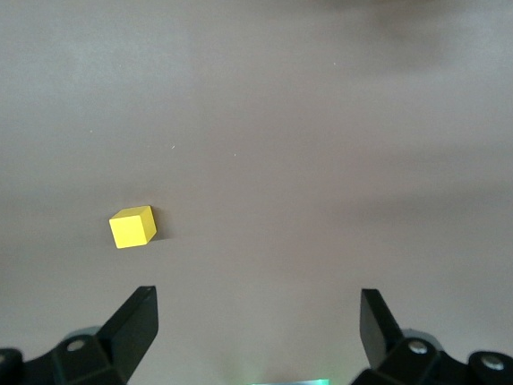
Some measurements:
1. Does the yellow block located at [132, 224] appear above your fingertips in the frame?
yes
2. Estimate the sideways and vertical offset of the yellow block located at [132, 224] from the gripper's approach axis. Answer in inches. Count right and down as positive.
(-8.6, 2.5)
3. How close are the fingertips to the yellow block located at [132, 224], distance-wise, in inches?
16.7
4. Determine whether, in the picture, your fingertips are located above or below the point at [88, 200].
below
